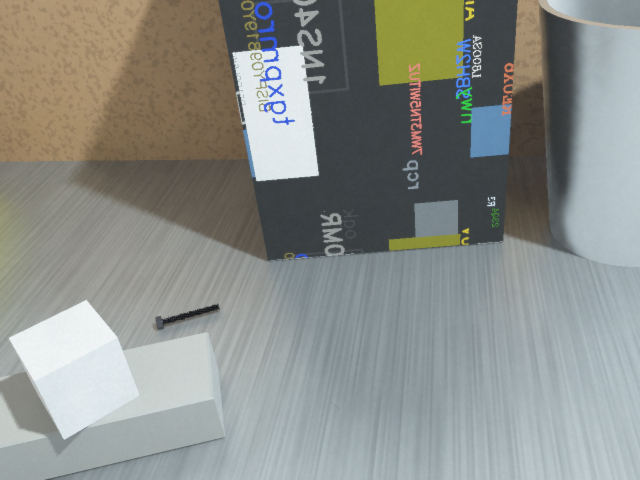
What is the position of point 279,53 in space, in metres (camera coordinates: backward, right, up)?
(-0.229, -0.014, 0.067)

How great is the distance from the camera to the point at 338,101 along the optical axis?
238 millimetres

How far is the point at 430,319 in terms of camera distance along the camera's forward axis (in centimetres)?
23.8

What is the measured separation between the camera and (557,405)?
19.9 cm

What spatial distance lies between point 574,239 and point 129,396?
0.588ft

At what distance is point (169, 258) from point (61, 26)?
15.1cm

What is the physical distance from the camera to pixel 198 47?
33.5 centimetres

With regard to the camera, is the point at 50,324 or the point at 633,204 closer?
the point at 50,324

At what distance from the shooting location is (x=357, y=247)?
0.903 feet

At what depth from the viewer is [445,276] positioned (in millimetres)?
258

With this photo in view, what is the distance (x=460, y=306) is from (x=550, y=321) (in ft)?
0.106

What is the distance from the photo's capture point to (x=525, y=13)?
0.967 feet

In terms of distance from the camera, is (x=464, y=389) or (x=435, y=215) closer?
(x=464, y=389)

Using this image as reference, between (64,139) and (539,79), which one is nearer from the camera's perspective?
(539,79)

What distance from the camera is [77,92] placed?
1.196 feet

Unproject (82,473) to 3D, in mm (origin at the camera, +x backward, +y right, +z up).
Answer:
(-197, -73, -72)

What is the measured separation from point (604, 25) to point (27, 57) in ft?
0.985

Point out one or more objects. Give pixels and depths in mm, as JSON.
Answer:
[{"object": "block", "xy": [75, 367], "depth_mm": 177}]
